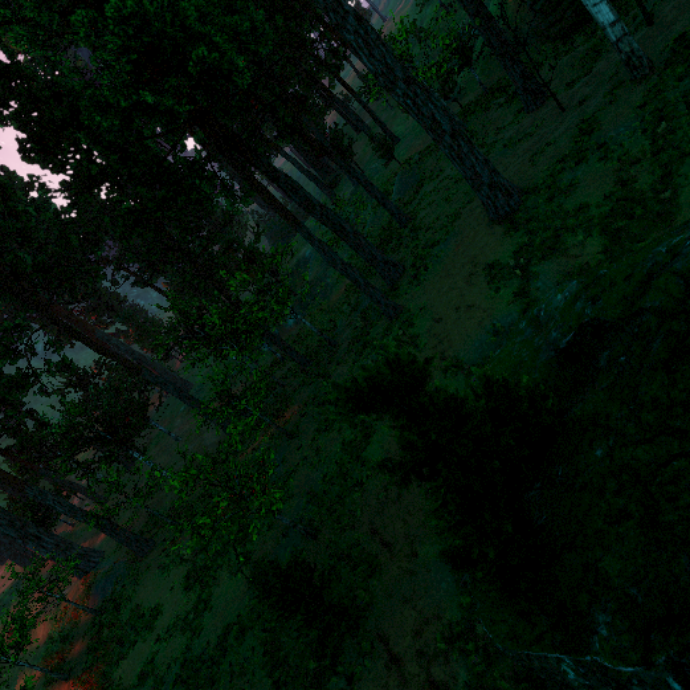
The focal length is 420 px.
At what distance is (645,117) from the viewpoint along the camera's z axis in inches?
517

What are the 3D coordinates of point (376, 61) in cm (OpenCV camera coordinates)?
(113, -977, 1441)

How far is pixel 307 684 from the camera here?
459 inches

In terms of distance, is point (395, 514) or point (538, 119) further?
point (538, 119)

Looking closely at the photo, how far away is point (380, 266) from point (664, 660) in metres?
19.9

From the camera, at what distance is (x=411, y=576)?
1126 centimetres

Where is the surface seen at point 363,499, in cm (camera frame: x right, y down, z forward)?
(67, 527, 1452)

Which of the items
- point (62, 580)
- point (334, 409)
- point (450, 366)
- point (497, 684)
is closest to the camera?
point (497, 684)

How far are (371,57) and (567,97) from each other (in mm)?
11318

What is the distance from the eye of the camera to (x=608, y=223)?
40.1ft

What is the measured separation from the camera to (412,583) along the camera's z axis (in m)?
11.1

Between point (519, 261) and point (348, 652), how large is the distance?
492 inches

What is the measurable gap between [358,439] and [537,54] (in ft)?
94.1

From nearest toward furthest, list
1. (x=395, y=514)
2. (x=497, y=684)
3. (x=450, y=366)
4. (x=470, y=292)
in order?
(x=497, y=684) < (x=395, y=514) < (x=450, y=366) < (x=470, y=292)

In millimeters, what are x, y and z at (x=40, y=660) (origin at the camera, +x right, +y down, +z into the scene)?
(-19142, 19890, 28371)

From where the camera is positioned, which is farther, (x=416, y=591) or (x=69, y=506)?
(x=69, y=506)

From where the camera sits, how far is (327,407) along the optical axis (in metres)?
20.8

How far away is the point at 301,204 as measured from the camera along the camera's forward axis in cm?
2067

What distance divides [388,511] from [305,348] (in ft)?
73.9

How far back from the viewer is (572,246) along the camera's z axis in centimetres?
1290

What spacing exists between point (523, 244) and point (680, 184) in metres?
4.92

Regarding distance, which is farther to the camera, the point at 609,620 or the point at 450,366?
the point at 450,366

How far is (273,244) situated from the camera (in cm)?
6389
